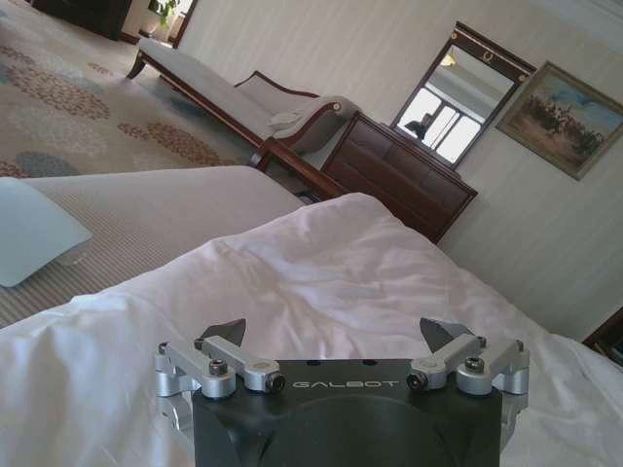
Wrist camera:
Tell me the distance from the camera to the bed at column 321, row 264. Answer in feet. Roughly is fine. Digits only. 3
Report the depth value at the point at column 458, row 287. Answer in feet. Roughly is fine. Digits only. 4
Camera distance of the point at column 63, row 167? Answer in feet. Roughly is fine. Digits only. 6
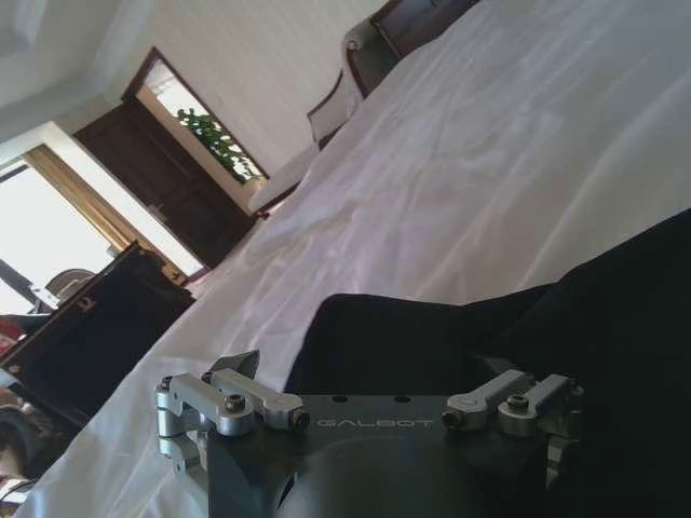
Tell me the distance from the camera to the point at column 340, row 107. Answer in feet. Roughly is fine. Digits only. 12
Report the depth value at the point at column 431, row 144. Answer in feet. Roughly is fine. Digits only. 2
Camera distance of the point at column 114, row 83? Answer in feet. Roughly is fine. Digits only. 15
